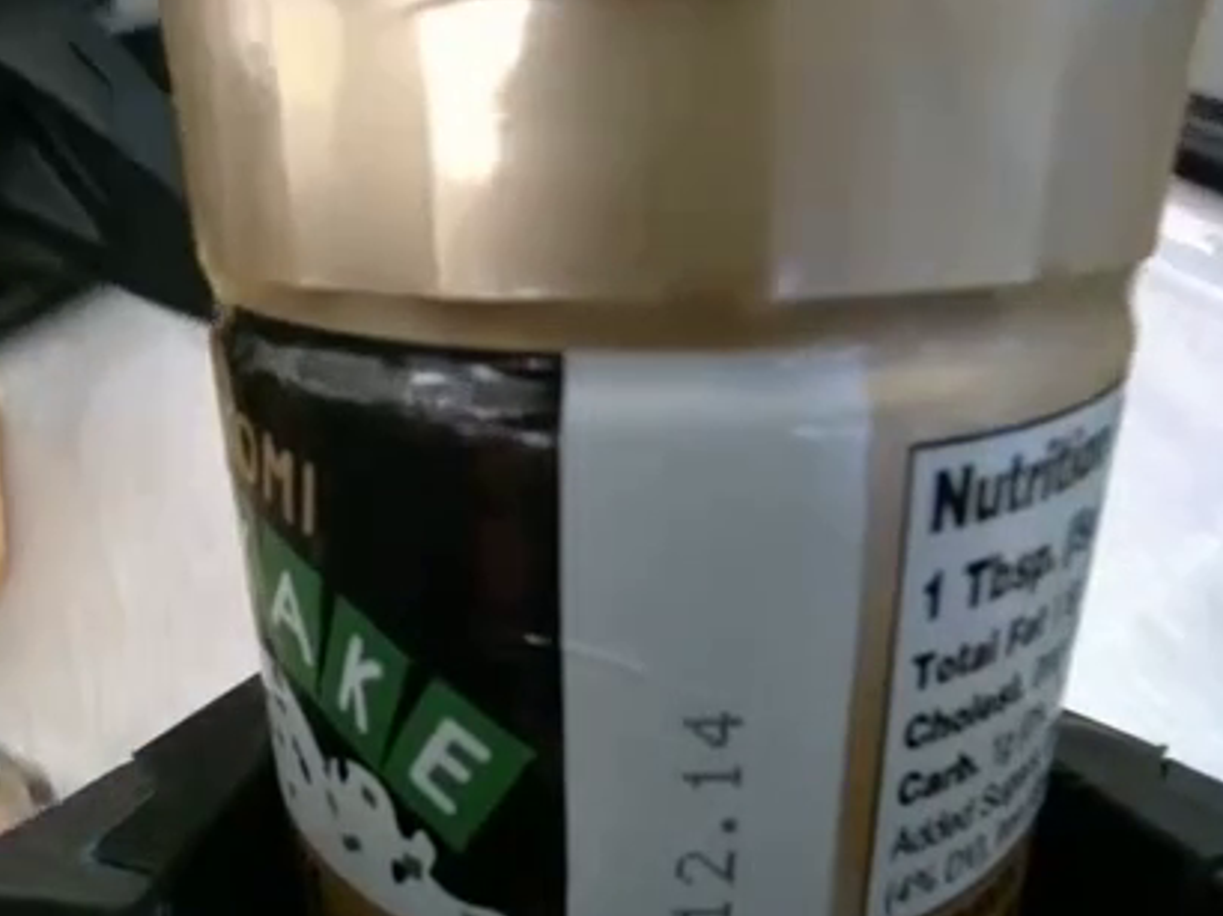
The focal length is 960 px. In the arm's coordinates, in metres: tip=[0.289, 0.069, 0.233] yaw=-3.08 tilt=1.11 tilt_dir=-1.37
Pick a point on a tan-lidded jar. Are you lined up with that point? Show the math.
Tan-lidded jar: pixel (678, 240)
Where the gripper would land if it went straight down: below the picture
Gap right in the picture: about 0.014 m
Gap up in the picture: about -0.016 m (measured in the arm's xy plane; from this camera angle, the point appears above the landing spot)
Picture right, in the arm's axes = (cos(yaw), sin(yaw)) = (cos(-3.08), sin(-3.08)) = (-0.998, -0.062)
Picture up, in the arm's axes = (-sin(yaw), cos(yaw)) = (0.062, -0.998)
Move = gap right * picture right + gap up * picture up = 0.014 * (-0.998, -0.062) + (-0.016) * (0.062, -0.998) = (-0.015, 0.015) m
Goal = tip + move = (0.289, 0.069) + (-0.015, 0.015) = (0.274, 0.084) m
Distance to move = sqrt((-0.015)^2 + 0.015^2) = 0.021 m
Lined up (within 0.02 m)? 0.021 >= 0.02, so no
